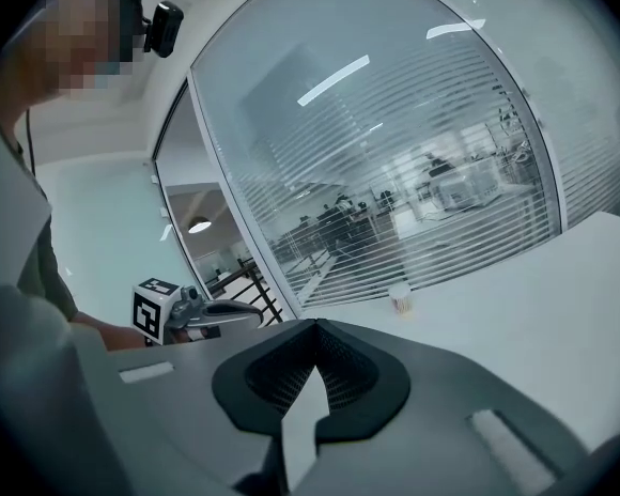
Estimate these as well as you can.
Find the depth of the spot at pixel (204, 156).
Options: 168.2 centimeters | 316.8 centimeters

168.2 centimeters

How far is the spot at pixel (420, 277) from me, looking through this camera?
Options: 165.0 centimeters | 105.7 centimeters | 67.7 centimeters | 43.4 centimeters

43.4 centimeters

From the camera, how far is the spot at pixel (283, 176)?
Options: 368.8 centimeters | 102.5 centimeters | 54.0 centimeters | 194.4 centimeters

54.0 centimeters

